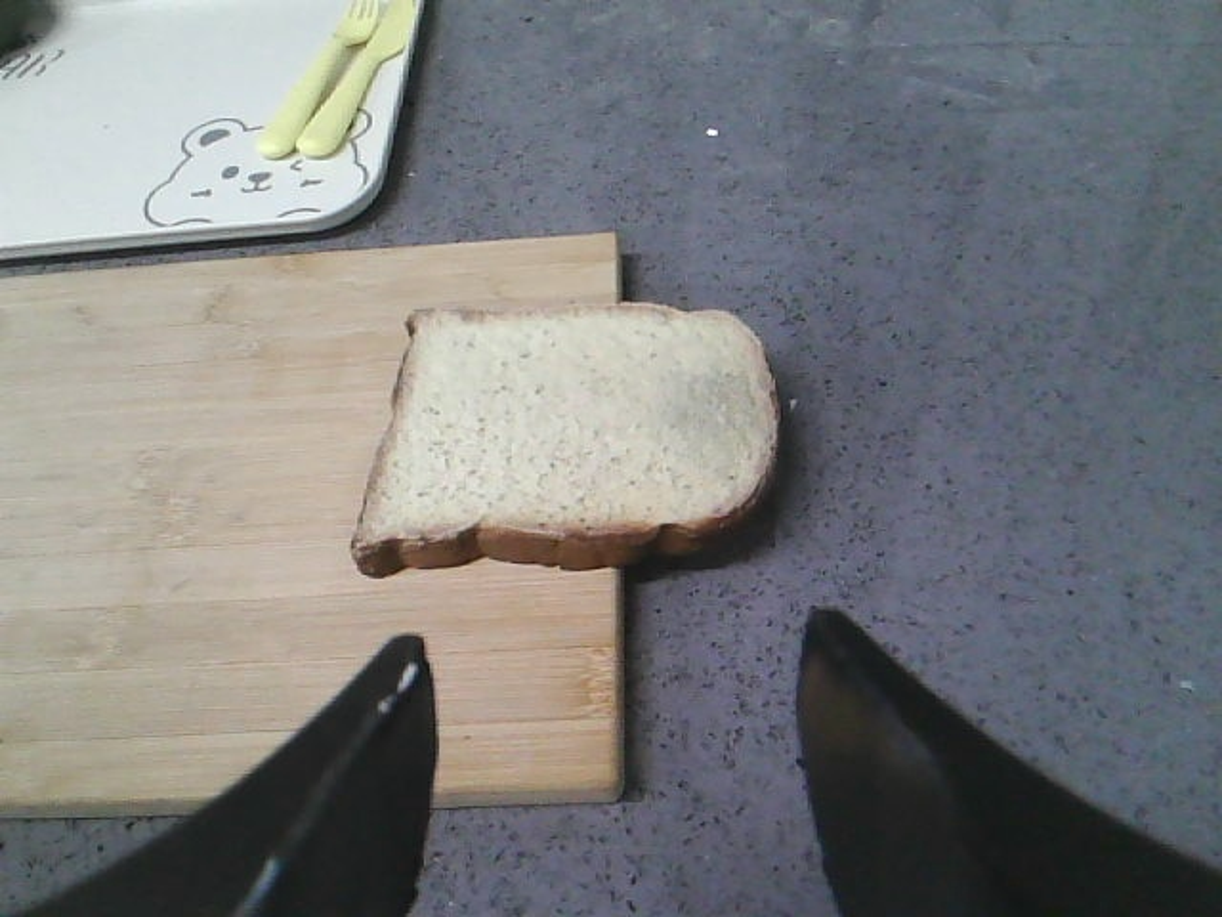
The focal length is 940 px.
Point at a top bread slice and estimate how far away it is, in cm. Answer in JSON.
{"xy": [579, 438], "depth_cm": 32.1}
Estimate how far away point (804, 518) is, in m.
0.328
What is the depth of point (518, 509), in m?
0.305
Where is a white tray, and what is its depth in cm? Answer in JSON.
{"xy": [138, 104], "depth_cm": 54.6}
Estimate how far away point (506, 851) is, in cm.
27.1
